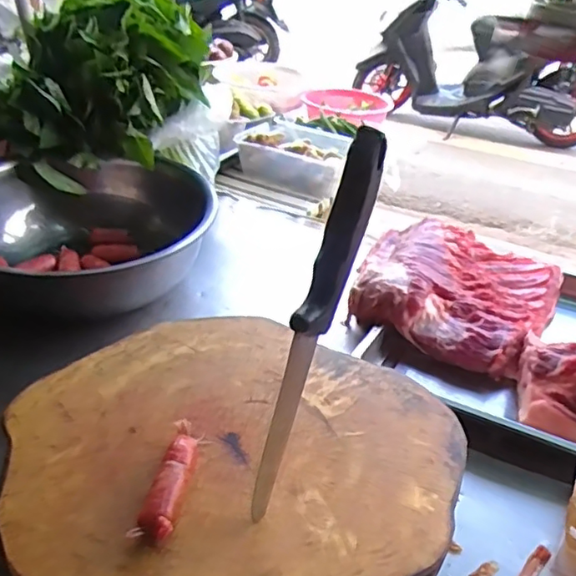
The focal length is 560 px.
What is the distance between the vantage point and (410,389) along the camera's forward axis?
598 millimetres

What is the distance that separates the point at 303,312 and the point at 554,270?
635 mm

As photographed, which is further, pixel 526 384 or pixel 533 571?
pixel 526 384

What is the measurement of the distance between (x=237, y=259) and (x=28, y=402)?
50.5 cm

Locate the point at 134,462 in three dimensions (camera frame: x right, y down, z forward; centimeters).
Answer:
(-13.9, 16.2, 51.5)

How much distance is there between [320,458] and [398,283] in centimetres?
33.3

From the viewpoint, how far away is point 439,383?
2.476 ft

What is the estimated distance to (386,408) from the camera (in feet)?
1.884

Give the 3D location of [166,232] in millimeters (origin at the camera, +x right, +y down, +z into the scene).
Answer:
(-189, -81, 942)

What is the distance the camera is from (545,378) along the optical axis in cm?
64.8

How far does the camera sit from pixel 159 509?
1.469 ft

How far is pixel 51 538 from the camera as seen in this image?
450 mm

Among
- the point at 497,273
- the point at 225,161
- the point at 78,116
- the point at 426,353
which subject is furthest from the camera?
the point at 225,161

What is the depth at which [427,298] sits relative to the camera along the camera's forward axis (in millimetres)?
781

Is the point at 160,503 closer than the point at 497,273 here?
Yes

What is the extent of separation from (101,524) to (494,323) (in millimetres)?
546

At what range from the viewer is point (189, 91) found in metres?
1.010

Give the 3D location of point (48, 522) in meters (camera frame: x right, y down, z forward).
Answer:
(-0.196, 0.195, 0.463)

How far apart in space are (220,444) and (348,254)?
25.5cm

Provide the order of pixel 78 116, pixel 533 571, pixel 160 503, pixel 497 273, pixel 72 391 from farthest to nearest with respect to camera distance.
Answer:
pixel 78 116
pixel 497 273
pixel 72 391
pixel 533 571
pixel 160 503

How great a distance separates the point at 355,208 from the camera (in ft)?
1.197

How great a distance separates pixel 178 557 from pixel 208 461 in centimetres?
9.6

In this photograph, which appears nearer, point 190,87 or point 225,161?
point 190,87
